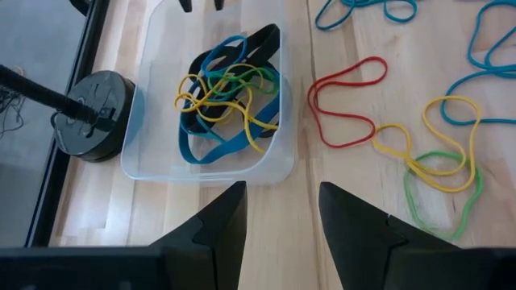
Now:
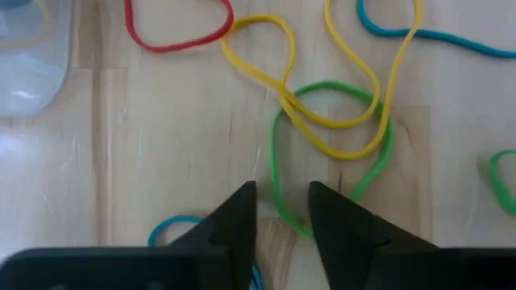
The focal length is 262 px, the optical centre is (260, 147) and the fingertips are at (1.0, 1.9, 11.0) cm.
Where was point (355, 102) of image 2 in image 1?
[452, 160]
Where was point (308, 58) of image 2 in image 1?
[418, 141]
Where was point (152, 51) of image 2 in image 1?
[334, 148]
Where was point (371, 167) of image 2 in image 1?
[472, 195]
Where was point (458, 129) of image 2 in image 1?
out of view
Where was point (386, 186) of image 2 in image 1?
[485, 206]
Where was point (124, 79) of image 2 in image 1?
[321, 162]
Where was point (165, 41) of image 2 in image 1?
[341, 142]
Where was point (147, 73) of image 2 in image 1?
[333, 158]
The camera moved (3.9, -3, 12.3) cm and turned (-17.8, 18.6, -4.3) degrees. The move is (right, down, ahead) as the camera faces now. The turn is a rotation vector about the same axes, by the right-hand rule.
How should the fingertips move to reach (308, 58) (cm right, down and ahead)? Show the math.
Same point in image 1: (418, 141)
Lens distortion: small, but there's too little parallax to triangulate reliably
Depth ≈ 11.1 cm
Right of the camera = (x − centre x) × depth / focal length = (308 − 260) × 11.1 / 262 = 2.0 cm
Down from the camera = (y − centre y) × depth / focal length = (58 − 147) × 11.1 / 262 = -3.8 cm
From the fingertips = (right, down, depth) − fingertips = (2.0, -3.8, 11.1) − (1.0, 1.9, 11.0) = (1.0, -5.7, 0.1) cm
Between the fingers? no
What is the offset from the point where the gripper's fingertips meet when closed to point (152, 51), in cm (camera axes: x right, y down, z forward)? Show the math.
Same point in image 1: (334, 148)
Lens distortion: small
Without the rotation = (334, 148) rotated by (17.8, -18.6, 4.3) degrees = (251, 67)
Shift in x = 251 − 152 = 99 px
Pixels from centre = 251 − 260 = -9 px
Depth = (focal length × move right − pixels from centre × move ahead) / shift = (262 × 3.9 − (-9) × 12.3) / 99 = (1021.8 − (-110.7)) / 99 = 1132.5 / 99 = 11.4 cm
Right of the camera = (x − centre x) × depth / focal length = (152 − 260) × 11.4 / 262 = -4.7 cm
Down from the camera = (y − centre y) × depth / focal length = (51 − 147) × 11.4 / 262 = -4.2 cm
From the fingertips = (right, down, depth) − fingertips = (-4.7, -4.2, 11.4) − (1.0, 1.9, 11.0) = (-5.7, -6.1, 0.4) cm
Between the fingers? no
